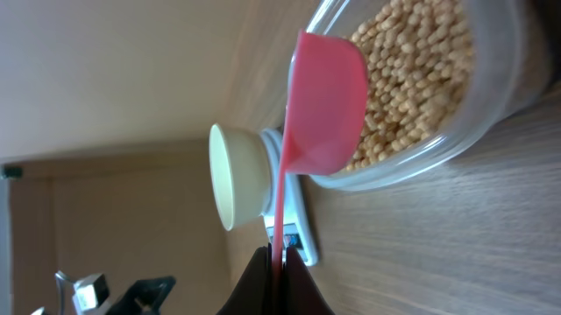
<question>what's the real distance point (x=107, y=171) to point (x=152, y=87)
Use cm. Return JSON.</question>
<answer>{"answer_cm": 53.1}</answer>
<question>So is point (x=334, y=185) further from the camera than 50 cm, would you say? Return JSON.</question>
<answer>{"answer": false}</answer>
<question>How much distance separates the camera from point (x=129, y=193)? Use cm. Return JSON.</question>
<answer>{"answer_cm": 111.4}</answer>
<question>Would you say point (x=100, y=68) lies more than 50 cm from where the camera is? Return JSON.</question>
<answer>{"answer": true}</answer>
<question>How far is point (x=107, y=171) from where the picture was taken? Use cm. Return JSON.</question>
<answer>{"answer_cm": 110.5}</answer>
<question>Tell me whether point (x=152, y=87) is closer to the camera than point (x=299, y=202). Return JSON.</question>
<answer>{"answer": false}</answer>
